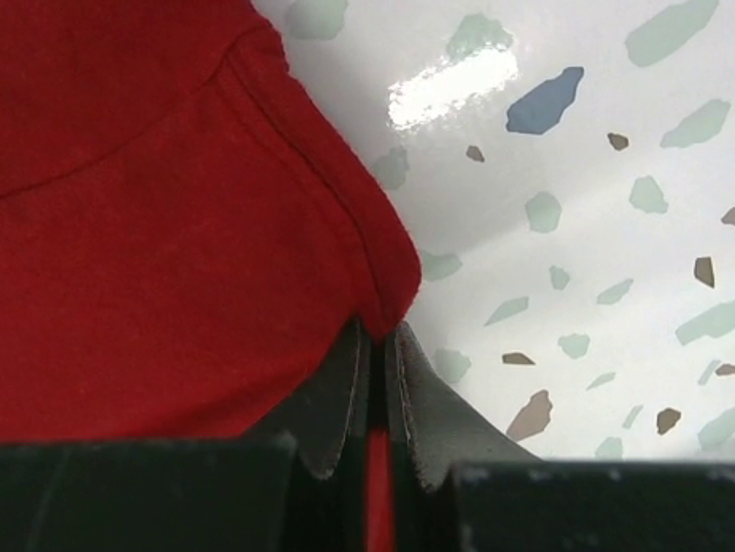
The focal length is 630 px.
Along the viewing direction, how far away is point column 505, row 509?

Somewhere near 32 millimetres.

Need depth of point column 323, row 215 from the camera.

It's 137 millimetres away.

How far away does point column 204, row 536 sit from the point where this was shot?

Approximately 31 millimetres.

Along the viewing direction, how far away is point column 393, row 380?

Depth: 103 millimetres.

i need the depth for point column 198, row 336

I'd estimate 153 millimetres.

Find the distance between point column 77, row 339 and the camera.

Around 153 millimetres.

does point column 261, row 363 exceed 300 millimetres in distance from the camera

No

